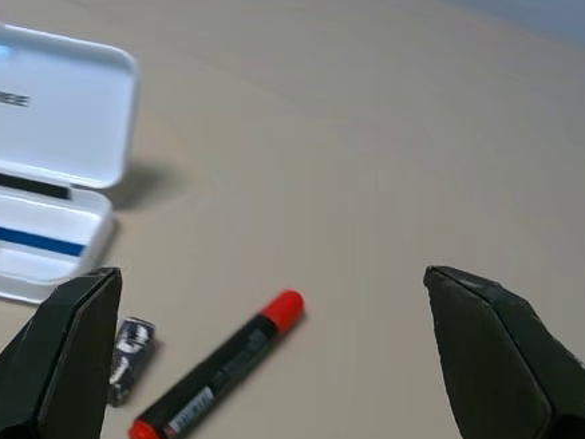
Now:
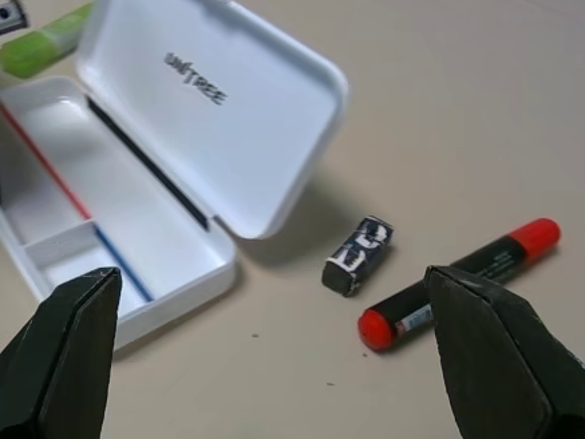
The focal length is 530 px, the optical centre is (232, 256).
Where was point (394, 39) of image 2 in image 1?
[141, 130]
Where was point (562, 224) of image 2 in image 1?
[304, 291]
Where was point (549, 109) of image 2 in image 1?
[282, 185]
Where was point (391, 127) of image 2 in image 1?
[145, 220]
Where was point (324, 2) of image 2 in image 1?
hidden
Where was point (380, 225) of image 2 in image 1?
[140, 326]
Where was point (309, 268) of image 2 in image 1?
hidden
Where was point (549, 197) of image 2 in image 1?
[291, 268]
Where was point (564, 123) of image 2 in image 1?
[295, 197]
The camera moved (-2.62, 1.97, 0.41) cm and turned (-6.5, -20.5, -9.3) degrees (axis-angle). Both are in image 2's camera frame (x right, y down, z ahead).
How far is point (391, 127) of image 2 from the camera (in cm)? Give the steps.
In image 1: (145, 220)
Lens distortion: small
With the camera's turn undone = (145, 220) rotated by (6.5, 20.5, 9.3) degrees = (348, 160)
Parallax in x = 348 - 391 = -43 px
Pixels from centre = 348 - 232 = 116 px
Depth = (focal length * move right - pixels from centre * move ahead) / parallax = (530 * (-2.62) - 116 * 0.41) / (-43) = (-1388.6 - 47.56) / (-43) = -1436.16 / (-43) = 33.4 cm
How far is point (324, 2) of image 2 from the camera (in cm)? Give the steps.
In image 1: hidden, so can't triangulate
Depth: about 45.2 cm
